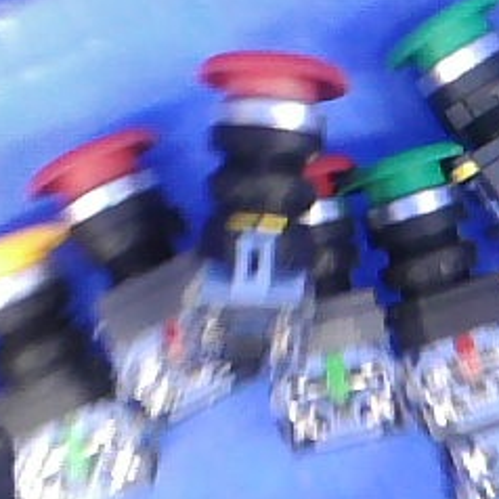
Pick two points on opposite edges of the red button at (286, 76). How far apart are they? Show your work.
True span ~ 3.6 cm
Opposite edges: (200, 70), (346, 81)
Span in pixels = sqrt((346 - 200)**2 + (81 - 70)**2) = 146 px
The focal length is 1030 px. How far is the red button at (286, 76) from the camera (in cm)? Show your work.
Depth = focal length * true span / span in pixels = 1030 * 3.6 / 146 = 25.4 cm
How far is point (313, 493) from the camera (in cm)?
29.3
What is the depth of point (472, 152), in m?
0.284
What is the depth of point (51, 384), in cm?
26.6
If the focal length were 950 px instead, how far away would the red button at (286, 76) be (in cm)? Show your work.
Depth = focal length * true span / span in pixels = 950 * 3.6 / 146 = 23.4 cm
